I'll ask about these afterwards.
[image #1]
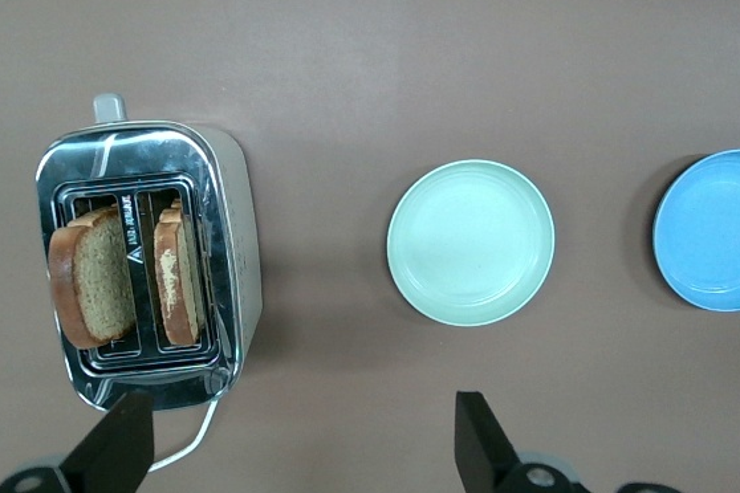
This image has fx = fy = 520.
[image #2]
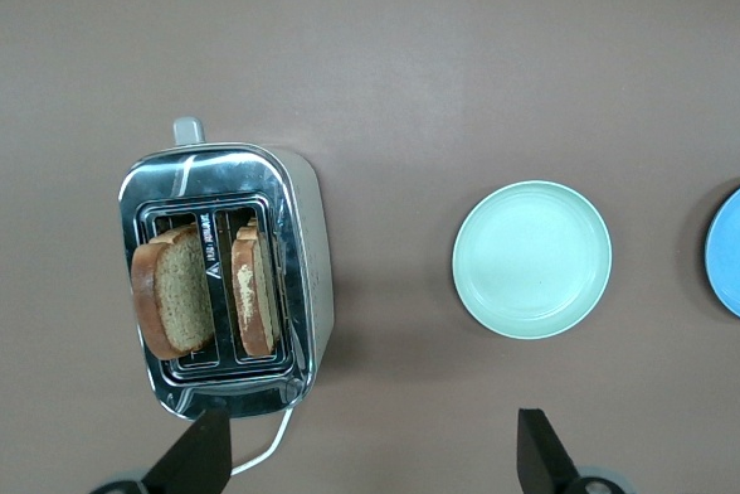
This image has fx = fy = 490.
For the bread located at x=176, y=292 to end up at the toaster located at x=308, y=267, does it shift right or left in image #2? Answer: right
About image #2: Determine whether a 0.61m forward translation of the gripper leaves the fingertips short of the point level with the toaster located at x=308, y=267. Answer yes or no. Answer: no
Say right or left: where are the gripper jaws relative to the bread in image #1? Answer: right
